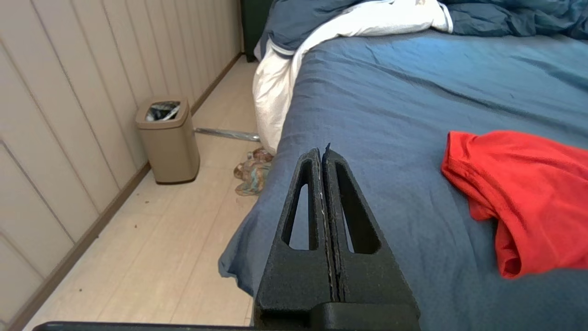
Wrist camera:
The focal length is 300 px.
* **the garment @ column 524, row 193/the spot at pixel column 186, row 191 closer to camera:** garment @ column 524, row 193
